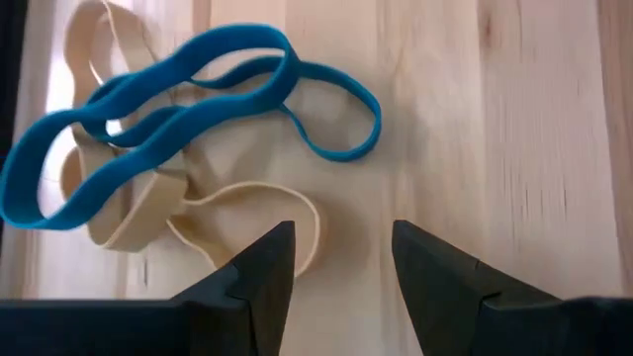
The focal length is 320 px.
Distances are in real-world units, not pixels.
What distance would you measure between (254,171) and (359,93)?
2.45 inches

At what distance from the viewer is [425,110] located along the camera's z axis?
0.461 feet

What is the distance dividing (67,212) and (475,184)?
0.176 metres

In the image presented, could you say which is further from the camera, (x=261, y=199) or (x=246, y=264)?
(x=261, y=199)

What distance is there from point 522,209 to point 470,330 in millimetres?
84

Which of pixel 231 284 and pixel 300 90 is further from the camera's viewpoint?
pixel 300 90

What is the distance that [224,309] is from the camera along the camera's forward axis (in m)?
0.045

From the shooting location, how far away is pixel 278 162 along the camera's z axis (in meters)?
0.155

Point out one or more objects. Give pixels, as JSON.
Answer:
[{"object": "tan rubber band", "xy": [248, 212]}]

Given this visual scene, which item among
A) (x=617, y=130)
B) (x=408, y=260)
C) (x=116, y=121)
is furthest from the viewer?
(x=116, y=121)

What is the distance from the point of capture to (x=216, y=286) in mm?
62

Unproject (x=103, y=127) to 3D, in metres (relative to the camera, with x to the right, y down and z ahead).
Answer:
(-0.108, -0.027, 0.159)

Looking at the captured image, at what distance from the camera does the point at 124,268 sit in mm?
171

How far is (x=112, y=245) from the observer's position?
140 millimetres

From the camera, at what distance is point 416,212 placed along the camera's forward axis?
5.39 inches

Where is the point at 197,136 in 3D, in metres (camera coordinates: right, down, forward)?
(-0.063, -0.023, 0.165)

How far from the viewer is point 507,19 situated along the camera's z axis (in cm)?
13.6

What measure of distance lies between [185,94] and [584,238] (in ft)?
0.613
